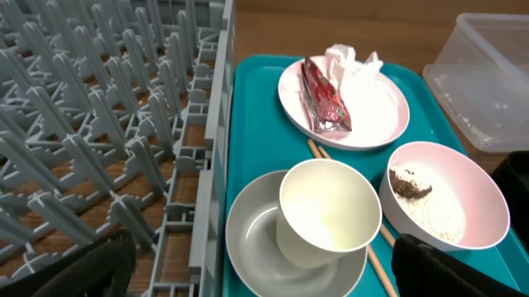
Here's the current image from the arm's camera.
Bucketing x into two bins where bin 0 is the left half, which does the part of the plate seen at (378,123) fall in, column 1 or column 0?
Column 1.
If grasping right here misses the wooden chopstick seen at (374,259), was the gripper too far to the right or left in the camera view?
Left.
